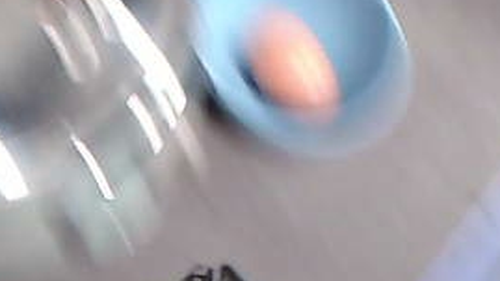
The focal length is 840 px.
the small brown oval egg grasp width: 4.6 centimetres
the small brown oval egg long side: 6.6 centimetres
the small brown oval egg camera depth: 48.7 centimetres
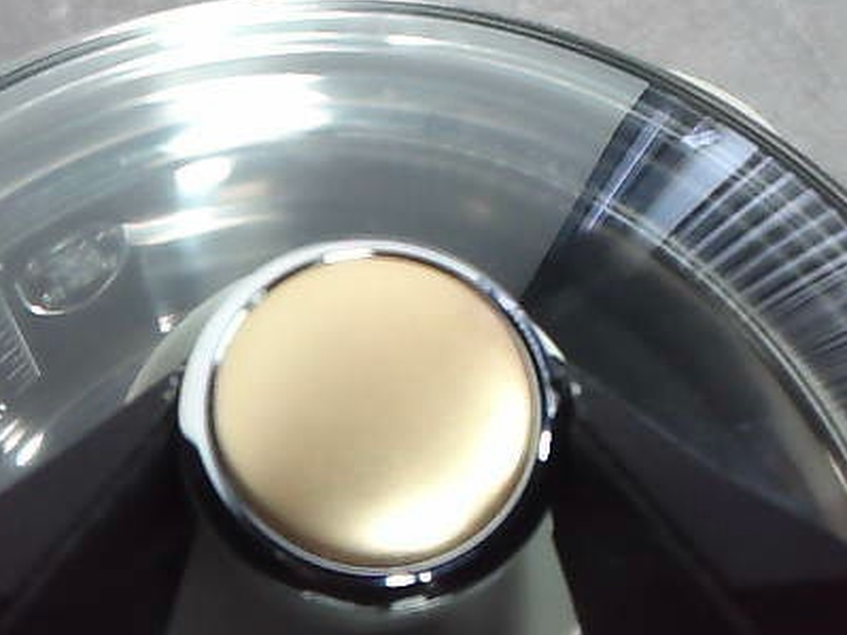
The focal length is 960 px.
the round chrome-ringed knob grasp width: 4.0 centimetres
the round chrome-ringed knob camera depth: 10.5 centimetres
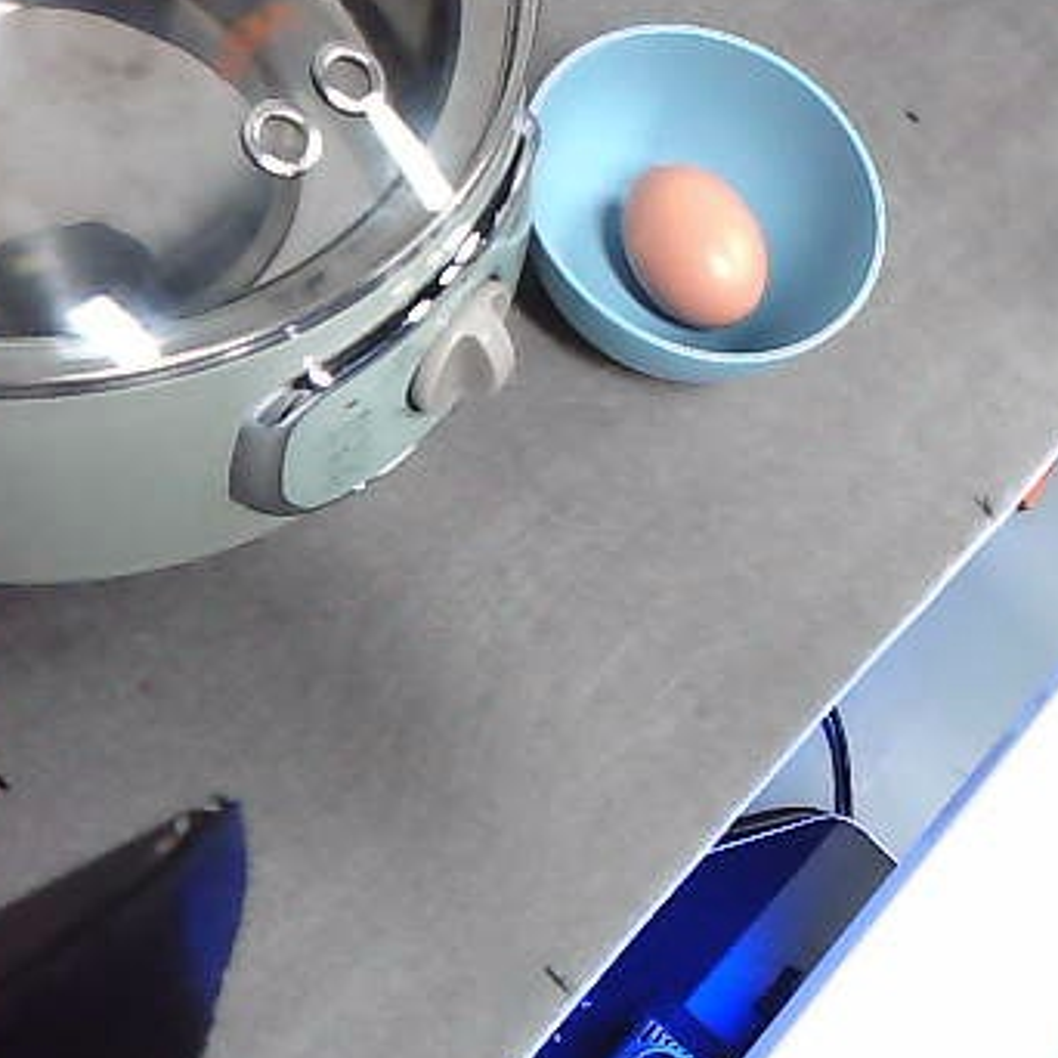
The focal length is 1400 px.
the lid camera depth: 36.3 centimetres
